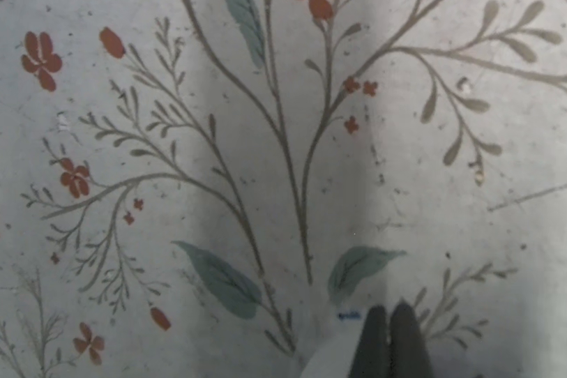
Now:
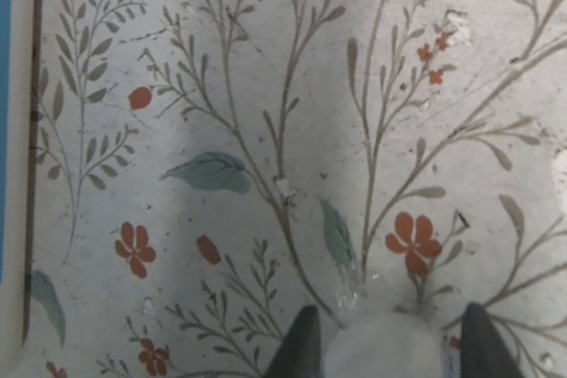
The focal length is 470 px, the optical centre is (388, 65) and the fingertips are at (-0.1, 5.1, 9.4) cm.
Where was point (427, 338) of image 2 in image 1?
[340, 89]
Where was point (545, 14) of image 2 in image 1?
out of view
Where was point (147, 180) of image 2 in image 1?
out of view
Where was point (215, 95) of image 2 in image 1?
out of view
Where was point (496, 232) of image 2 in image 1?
out of view
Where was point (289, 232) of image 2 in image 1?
[189, 2]
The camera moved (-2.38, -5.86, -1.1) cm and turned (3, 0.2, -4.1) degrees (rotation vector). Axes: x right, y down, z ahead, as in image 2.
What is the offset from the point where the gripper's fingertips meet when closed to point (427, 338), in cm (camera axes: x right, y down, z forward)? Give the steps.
Same point in image 1: (340, 89)
Lens distortion: small
With the camera's turn undone = (340, 89) rotated by (-3, -0.2, 4.1) degrees = (336, 110)
Disparity in y = 110 - 338 = -228 px
Pixels from centre = 110 - 65 = 45 px
Depth = (focal length · move down - pixels from centre · move ahead) / disparity = (470 · (-5.86) - 45 · (-1.1)) / (-228) = (-2754.2 - (-49.5)) / (-228) = -2704.7 / (-228) = 11.9 cm
Right of the camera ≈ 1.0 cm
Down from the camera ≈ 6.5 cm
Offset = (right, down, depth) - fingertips = (1.0, 6.5, 11.9) - (-0.1, 5.1, 9.4) = (1.1, 1.4, 2.5) cm
Between the fingers? no
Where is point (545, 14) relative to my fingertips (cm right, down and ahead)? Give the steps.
Same point in image 1: out of view, so can't triangulate
Estimated depth ≈ 11.0 cm
Right of the camera = (x - centre x) · depth / focal length = (545 - 388) · 11.0 / 470 = 3.7 cm
Down from the camera = (y - centre y) · depth / focal length = (14 - 65) · 11.0 / 470 = -1.2 cm
Offset = (right, down, depth) - fingertips = (3.7, -1.2, 11.0) - (-0.1, 5.1, 9.4) = (3.8, -6.3, 1.6) cm
Between the fingers? no
